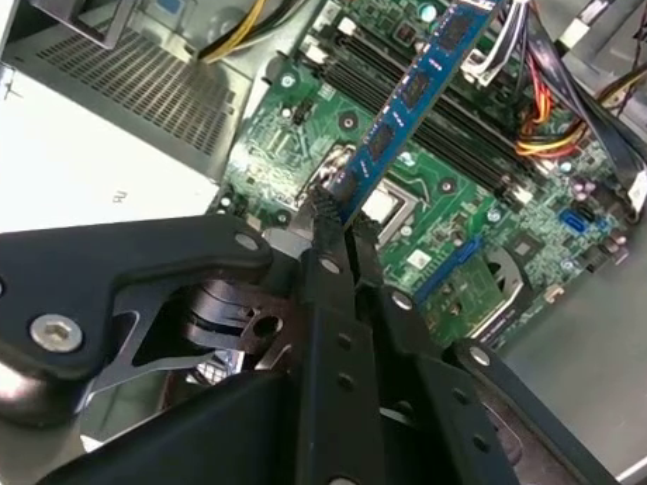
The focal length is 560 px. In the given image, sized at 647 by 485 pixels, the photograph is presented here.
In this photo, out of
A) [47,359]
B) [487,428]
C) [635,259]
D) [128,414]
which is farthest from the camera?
[635,259]

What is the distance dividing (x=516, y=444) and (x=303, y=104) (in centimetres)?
25.4

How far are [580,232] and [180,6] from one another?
28.0 cm

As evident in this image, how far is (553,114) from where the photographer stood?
30.4 cm

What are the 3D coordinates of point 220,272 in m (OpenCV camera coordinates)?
(-0.019, 0.006, 0.104)

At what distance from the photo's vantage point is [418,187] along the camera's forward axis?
0.355 m

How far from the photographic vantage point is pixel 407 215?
1.188 feet

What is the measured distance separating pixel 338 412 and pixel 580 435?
1.009 feet

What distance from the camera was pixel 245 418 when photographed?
7.6 cm

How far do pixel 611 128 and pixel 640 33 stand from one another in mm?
69

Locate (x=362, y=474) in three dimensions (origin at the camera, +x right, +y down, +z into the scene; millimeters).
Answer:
(5, 28, 67)

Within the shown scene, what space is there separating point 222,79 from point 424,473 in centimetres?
25.8

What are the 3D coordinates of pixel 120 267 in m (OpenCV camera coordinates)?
(-0.032, 0.004, 0.087)

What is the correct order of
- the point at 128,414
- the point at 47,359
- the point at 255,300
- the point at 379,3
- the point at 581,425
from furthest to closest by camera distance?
1. the point at 581,425
2. the point at 379,3
3. the point at 128,414
4. the point at 255,300
5. the point at 47,359

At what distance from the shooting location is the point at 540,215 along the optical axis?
36.6cm

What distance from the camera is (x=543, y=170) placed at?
32.8 cm

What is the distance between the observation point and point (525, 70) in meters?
0.274

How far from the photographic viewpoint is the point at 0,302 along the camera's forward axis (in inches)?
2.70

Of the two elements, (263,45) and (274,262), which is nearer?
(274,262)

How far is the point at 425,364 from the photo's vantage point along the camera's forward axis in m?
0.101

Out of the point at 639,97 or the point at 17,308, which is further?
the point at 639,97

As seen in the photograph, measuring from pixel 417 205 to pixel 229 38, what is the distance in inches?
5.97

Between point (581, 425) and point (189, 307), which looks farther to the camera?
point (581, 425)
